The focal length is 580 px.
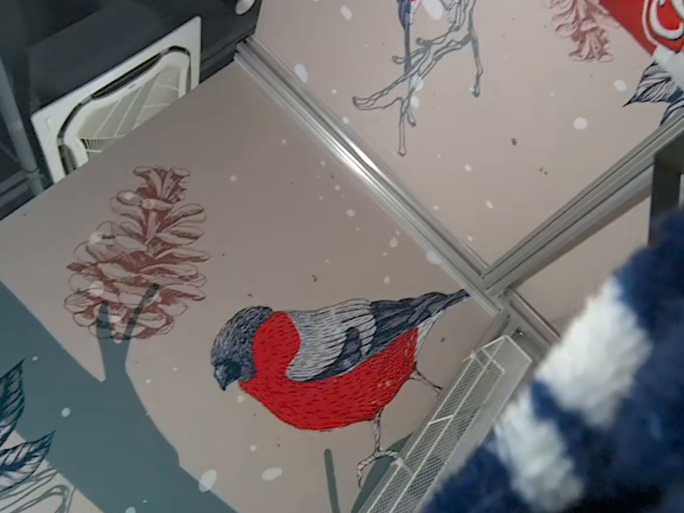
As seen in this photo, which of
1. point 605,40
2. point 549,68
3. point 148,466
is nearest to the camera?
point 605,40

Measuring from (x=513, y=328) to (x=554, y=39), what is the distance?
437mm

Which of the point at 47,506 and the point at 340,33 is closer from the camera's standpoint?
the point at 47,506

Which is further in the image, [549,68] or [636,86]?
[549,68]

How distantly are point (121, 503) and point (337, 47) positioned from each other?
61.4 centimetres

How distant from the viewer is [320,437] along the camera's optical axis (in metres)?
0.800

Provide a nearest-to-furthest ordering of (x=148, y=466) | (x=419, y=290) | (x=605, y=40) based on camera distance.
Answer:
(x=605, y=40) → (x=148, y=466) → (x=419, y=290)

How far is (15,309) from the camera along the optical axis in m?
0.768

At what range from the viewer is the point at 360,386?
838mm

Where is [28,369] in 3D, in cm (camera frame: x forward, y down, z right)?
(74.8, 12.3, -35.5)

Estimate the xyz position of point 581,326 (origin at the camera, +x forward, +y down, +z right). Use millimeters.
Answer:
(76, 9, 33)

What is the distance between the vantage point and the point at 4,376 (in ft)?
2.425

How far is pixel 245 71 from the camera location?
3.157 ft

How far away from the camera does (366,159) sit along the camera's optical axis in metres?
0.937

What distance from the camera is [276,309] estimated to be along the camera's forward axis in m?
0.849

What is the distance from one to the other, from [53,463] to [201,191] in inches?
14.42

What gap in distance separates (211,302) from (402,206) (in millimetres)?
320

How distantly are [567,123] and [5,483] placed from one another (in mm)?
744

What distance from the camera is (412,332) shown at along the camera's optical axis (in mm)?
885

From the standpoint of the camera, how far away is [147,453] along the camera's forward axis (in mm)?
748

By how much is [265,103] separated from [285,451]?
49.6 centimetres

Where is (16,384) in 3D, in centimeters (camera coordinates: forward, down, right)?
(73.9, 13.8, -36.3)

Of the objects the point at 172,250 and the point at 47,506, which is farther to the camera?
the point at 172,250
